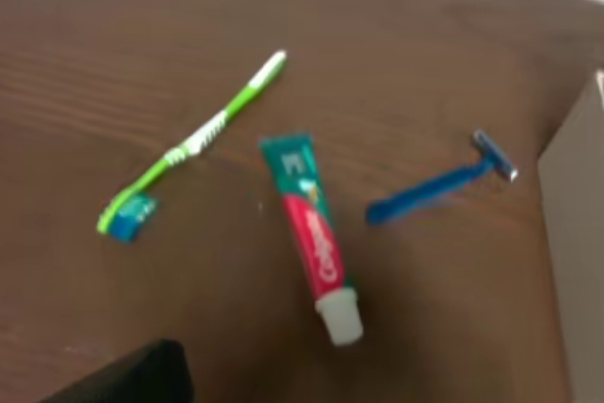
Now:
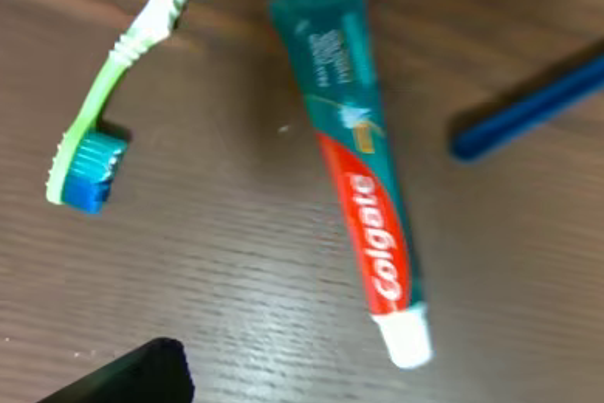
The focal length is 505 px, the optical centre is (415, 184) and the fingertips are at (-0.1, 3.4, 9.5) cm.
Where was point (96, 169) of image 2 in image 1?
[135, 214]
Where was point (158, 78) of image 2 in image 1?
[187, 179]
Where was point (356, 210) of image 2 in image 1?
[308, 230]
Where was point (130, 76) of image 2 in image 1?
[170, 173]
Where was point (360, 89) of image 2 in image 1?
[310, 174]
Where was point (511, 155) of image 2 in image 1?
[405, 225]
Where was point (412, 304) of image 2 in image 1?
[346, 287]
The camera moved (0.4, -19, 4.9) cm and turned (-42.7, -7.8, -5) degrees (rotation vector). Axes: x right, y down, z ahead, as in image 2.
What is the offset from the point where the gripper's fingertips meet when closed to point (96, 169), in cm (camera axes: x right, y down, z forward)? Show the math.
Match in image 1: (135, 214)
Lens distortion: small
With the camera's turn undone = (135, 214) rotated by (42.7, 7.8, 5) degrees = (171, -246)
Parallax in y = -246 − 169 = -415 px
Pixels from centre = -246 − 184 = -430 px
Depth = (focal length × move down − pixels from centre × move ahead) / parallax = (505 × (-19) − (-430) × 4.9) / (-415) = (-9595 − (-2107)) / (-415) = -7488 / (-415) = 18.0 cm
Right of the camera = (x − centre x) × depth / focal length = (96 − 415) × 18.0 / 505 = -11.4 cm
Down from the camera = (y − centre y) × depth / focal length = (169 − 184) × 18.0 / 505 = -0.5 cm
Offset = (right, down, depth) − fingertips = (-11.4, -0.5, 18.0) − (-0.1, 3.4, 9.5) = (-11.3, -3.9, 8.5) cm
Between the fingers? no
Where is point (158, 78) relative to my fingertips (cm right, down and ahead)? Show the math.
Match in image 1: (187, 179)
Lens distortion: small
With the camera's turn undone = (187, 179) rotated by (42.7, 7.8, 5) degrees = (222, -303)
Parallax in y = -303 − 78 = -381 px
Pixels from centre = -303 − 184 = -487 px
Depth = (focal length × move down − pixels from centre × move ahead) / parallax = (505 × (-19) − (-487) × 4.9) / (-381) = (-9595 − (-2386.3)) / (-381) = -7208.7 / (-381) = 18.9 cm
Right of the camera = (x − centre x) × depth / focal length = (158 − 415) × 18.9 / 505 = -9.6 cm
Down from the camera = (y − centre y) × depth / focal length = (78 − 184) × 18.9 / 505 = -4.0 cm
Offset = (right, down, depth) − fingertips = (-9.6, -4.0, 18.9) − (-0.1, 3.4, 9.5) = (-9.5, -7.4, 9.4) cm
Between the fingers? no
